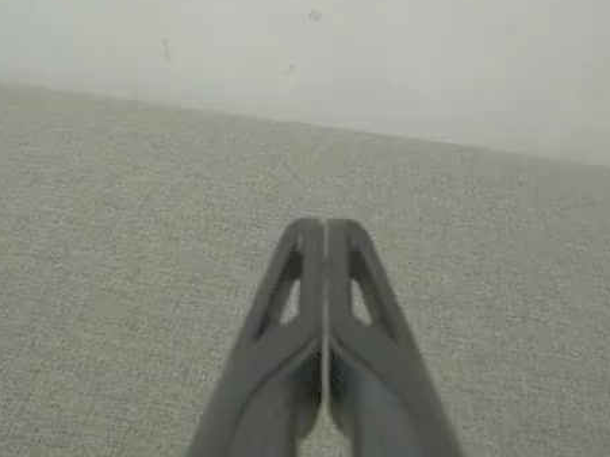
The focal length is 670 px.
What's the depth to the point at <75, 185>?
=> Approximately 14.5 inches.
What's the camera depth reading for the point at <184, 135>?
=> Approximately 17.2 inches.
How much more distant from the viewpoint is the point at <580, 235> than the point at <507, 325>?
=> Approximately 2.4 inches.
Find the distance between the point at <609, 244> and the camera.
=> Approximately 14.0 inches.
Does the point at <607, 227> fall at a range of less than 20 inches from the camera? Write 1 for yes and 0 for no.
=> 1
